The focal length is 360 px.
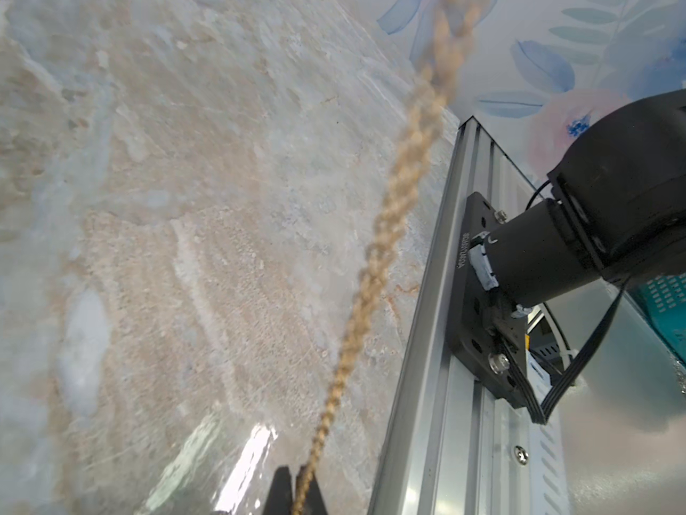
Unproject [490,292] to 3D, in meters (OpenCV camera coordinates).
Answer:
(0.108, 0.025, 0.285)

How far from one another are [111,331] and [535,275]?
0.870 ft

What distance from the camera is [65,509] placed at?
0.08 meters

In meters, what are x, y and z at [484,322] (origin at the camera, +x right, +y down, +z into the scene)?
(0.094, 0.042, 0.258)

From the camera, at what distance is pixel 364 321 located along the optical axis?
19.5 cm

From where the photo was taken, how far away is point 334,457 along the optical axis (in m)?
0.14

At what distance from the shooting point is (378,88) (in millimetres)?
362

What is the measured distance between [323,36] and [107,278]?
11.76 inches

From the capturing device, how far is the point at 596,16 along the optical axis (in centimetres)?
44.9

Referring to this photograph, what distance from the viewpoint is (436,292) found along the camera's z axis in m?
0.26

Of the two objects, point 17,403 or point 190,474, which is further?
point 190,474

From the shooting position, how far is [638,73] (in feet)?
1.53

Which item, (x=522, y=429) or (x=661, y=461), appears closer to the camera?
(x=522, y=429)

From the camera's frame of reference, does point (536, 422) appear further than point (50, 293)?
Yes

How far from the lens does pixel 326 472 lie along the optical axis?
0.14m

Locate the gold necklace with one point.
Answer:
(378, 240)

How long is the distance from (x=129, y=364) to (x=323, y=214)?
0.13 m

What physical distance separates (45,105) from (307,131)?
5.86 inches
